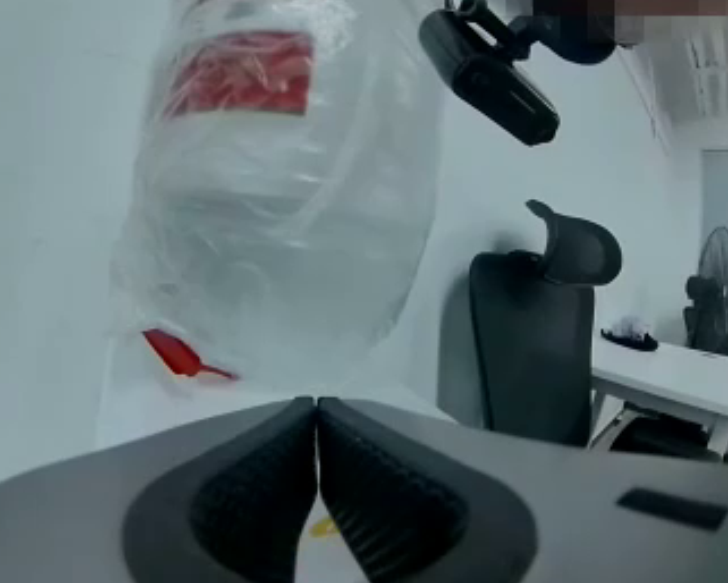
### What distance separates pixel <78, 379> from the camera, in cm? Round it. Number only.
30

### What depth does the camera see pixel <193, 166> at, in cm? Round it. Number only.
17

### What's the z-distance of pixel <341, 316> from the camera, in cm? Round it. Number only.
23

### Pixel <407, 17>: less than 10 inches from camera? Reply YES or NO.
YES

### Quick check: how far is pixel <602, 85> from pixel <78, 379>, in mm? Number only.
1884

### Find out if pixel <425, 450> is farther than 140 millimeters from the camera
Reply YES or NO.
NO

